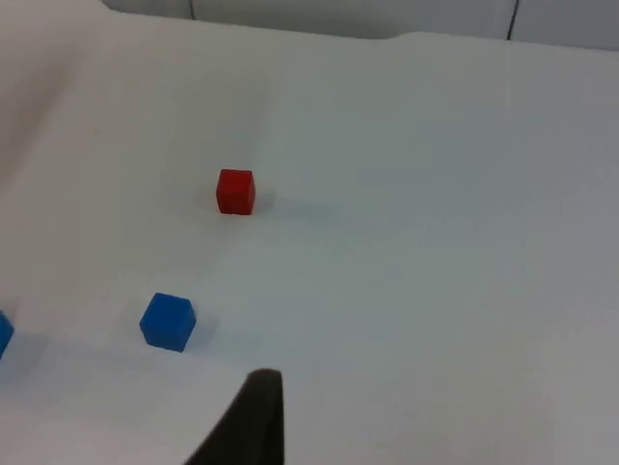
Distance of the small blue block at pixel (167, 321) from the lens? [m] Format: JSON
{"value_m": 0.428}
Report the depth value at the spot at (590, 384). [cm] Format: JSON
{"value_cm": 42.8}
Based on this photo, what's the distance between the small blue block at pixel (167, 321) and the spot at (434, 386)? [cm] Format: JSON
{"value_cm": 19.8}
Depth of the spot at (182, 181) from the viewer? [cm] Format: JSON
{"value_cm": 56.5}
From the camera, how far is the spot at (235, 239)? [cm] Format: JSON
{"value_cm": 51.8}
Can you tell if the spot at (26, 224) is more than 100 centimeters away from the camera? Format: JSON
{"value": false}
